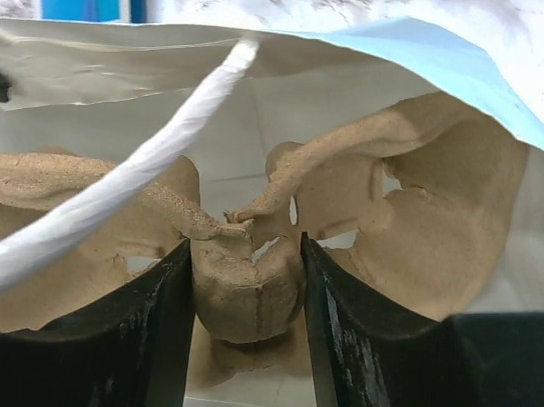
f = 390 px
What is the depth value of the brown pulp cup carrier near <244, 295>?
Maybe 12.0 cm.
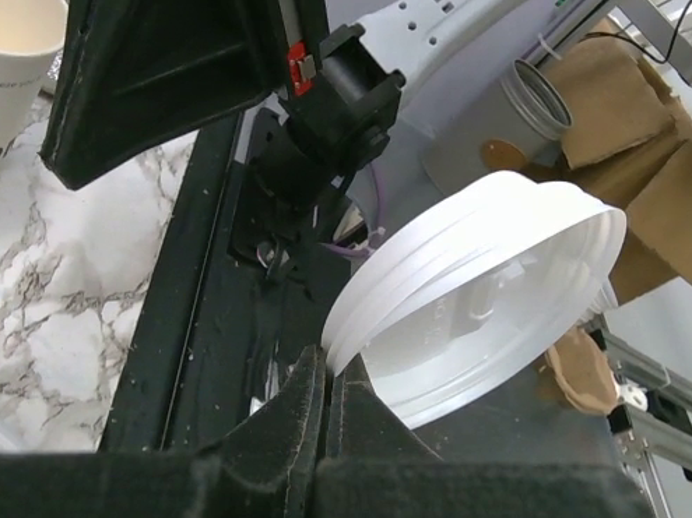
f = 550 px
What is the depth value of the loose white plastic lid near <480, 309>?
Maybe 16.8 cm.
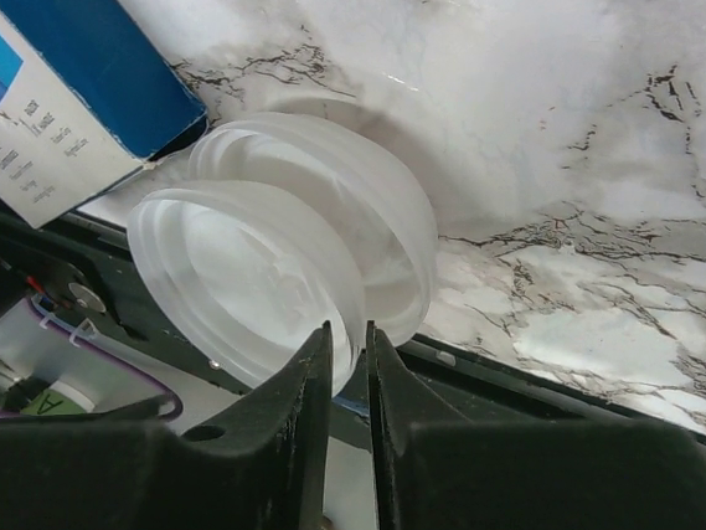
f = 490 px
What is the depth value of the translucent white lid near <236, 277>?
Maybe 18.2 cm.
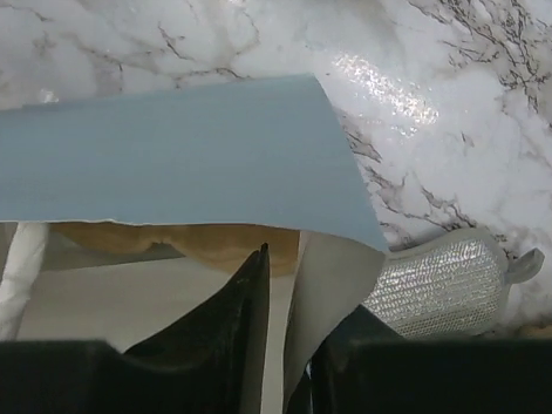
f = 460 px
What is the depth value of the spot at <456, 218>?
Maybe 35.4 cm.
